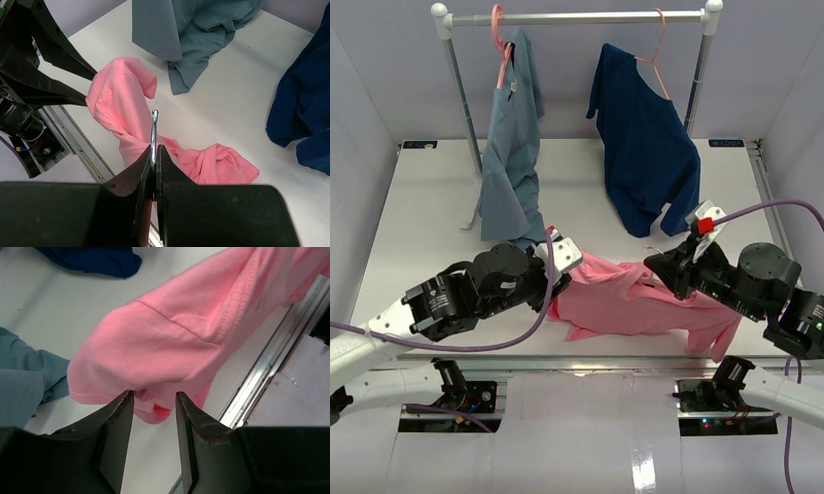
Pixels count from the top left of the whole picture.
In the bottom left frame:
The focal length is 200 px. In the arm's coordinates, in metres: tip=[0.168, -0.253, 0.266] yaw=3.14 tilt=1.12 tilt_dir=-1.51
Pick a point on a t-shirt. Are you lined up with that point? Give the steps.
T-shirt: at (170, 334)
Where the gripper would land if it went straight down: (153, 395)
Error right in the image ≈ 0.017 m
Error up in the image ≈ 0.030 m
Image right, in the arm's axes = (cos(yaw), sin(yaw)) = (cos(3.14), sin(3.14)) = (-1.000, 0.002)
Image up, in the arm's axes = (-sin(yaw), cos(yaw)) = (-0.002, -1.000)
Move = error right × image right + error up × image up = 0.017 × (-1.000, 0.002) + 0.030 × (-0.002, -1.000) = (-0.017, -0.030) m
New position = tip + move = (0.168, -0.253) + (-0.017, -0.030) = (0.151, -0.283) m
Length of the move = √((-0.017)² + (-0.030)²) = 0.034 m
Lined up (within 0.02 m)? 0.034 ≥ 0.02, so no
